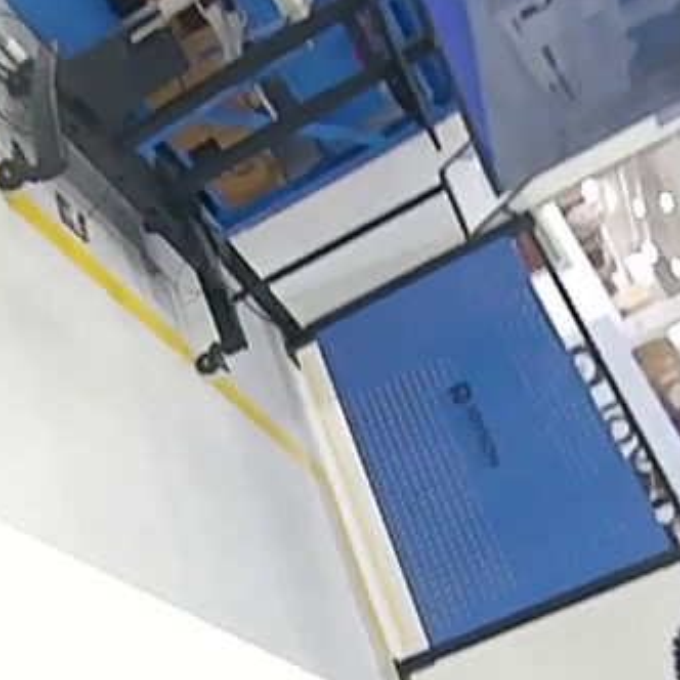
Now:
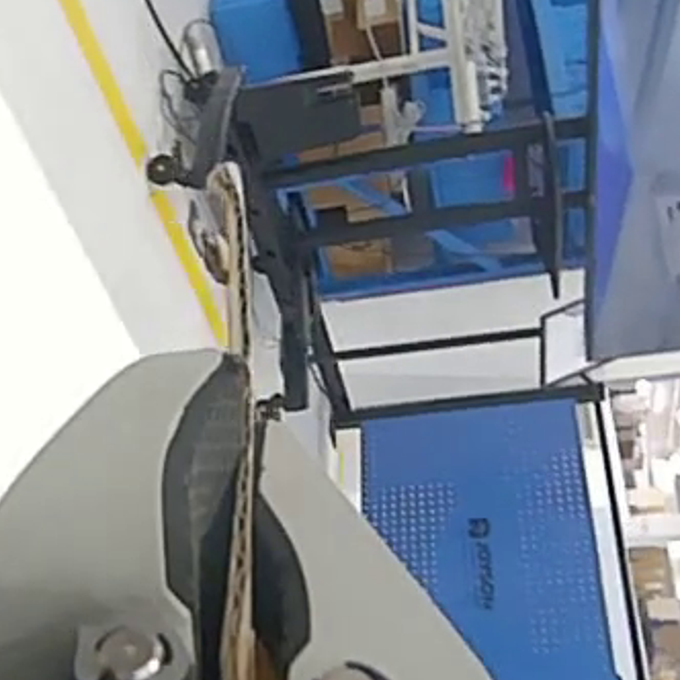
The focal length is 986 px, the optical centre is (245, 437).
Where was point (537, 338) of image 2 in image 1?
[444, 193]
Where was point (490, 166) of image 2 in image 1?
[332, 45]
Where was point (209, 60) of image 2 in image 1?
[22, 48]
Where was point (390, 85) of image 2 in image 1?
[208, 3]
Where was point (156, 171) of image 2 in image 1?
[4, 177]
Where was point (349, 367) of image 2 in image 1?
[281, 288]
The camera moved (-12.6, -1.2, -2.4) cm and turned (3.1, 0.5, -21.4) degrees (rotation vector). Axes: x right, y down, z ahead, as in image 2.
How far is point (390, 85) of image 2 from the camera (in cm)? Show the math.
In image 1: (208, 3)
Lens distortion: small
Corrected for the turn = (208, 3) rotated by (-3.1, -0.5, 21.4) degrees = (348, 79)
Parallax in x = 348 - 390 = -42 px
Pixels from centre = 348 - 245 = 103 px
Depth = (focal length * move right - pixels from centre * move ahead) / parallax = (986 * (-12.6) - 103 * (-2.4)) / (-42) = (-12423.6 - (-247.2)) / (-42) = -12176.4 / (-42) = 289.9 cm
